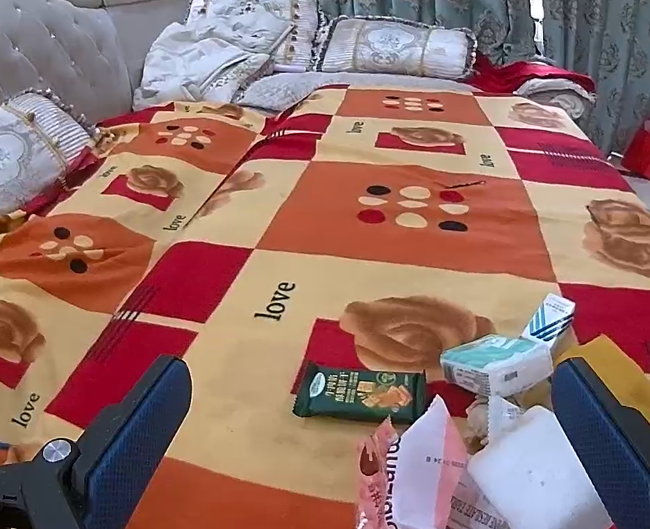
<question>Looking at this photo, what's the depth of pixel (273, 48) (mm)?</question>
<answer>The depth is 1675 millimetres.</answer>
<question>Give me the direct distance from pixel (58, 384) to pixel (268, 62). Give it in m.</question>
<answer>Estimated: 1.536 metres.</answer>
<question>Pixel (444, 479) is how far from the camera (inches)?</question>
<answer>The camera is 7.7 inches from pixel (444, 479).</answer>
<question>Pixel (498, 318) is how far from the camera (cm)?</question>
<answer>Its depth is about 36.5 centimetres.</answer>
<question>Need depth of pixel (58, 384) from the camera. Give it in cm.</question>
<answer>48.7 centimetres or so.</answer>
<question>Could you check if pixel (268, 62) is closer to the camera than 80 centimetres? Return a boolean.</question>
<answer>False</answer>
